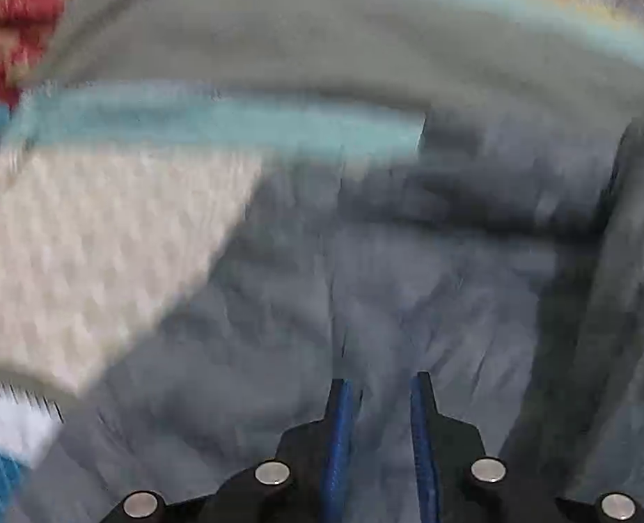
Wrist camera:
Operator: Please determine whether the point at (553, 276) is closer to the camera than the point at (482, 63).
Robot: Yes.
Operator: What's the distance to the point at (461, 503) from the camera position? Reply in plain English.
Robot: Depth: 6.4 centimeters.
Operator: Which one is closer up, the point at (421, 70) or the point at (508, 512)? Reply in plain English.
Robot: The closer one is the point at (508, 512).
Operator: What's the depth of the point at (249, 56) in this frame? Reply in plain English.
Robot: Somewhere near 47.5 centimeters.
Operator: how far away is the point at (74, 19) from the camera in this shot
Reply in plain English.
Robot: Looks like 46.6 centimeters.
